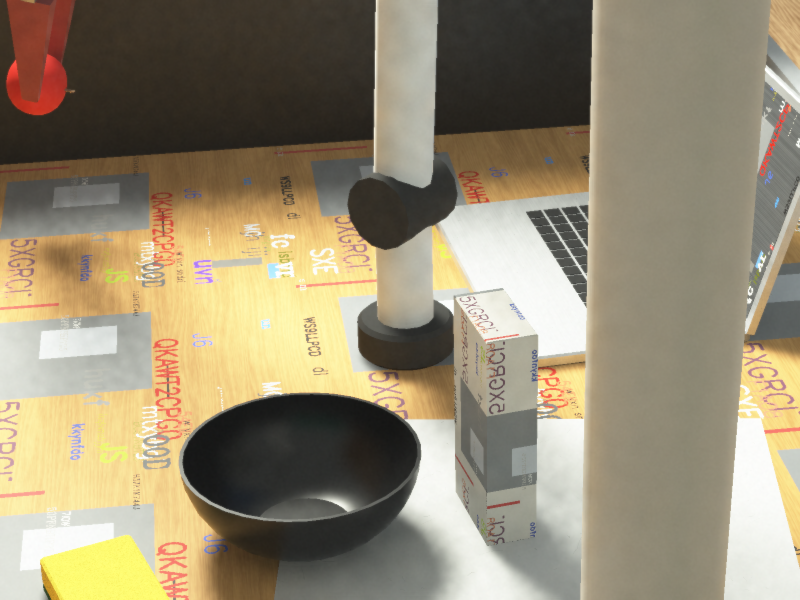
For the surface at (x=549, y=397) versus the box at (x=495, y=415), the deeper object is the surface at (x=549, y=397).
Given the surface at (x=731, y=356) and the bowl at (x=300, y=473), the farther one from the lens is the bowl at (x=300, y=473).
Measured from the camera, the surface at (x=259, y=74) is 2.2 m away.
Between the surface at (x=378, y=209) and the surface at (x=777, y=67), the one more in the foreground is the surface at (x=378, y=209).
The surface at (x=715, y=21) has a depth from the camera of 0.8 m.
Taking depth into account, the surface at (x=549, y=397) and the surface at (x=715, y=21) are 0.9 m apart.
